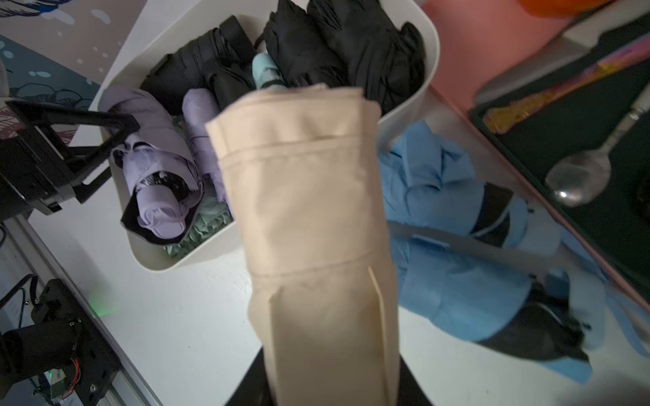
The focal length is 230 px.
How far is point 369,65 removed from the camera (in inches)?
8.43

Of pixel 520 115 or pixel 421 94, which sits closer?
pixel 421 94

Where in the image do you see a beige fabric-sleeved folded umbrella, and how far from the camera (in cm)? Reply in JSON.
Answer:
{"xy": [310, 210], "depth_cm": 6.3}

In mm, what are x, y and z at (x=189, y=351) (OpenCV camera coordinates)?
(-180, 186, 300)

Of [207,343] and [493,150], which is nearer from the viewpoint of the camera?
[493,150]

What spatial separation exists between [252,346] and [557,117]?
30.8 cm

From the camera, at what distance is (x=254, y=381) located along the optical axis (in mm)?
66

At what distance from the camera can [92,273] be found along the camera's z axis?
1.207ft

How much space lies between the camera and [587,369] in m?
0.156

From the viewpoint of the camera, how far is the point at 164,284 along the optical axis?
12.80 inches

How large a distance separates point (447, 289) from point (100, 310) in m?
0.488

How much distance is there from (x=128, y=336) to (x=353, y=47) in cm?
46.5

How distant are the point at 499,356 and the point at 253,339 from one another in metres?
0.259

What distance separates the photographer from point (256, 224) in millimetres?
63

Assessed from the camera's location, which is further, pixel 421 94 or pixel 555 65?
pixel 555 65

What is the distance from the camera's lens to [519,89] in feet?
0.753

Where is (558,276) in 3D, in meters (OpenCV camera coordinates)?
(0.183, 0.056, 0.179)

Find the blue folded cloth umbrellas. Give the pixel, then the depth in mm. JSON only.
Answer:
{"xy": [467, 288], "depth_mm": 178}

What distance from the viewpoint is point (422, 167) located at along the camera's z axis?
0.193 metres
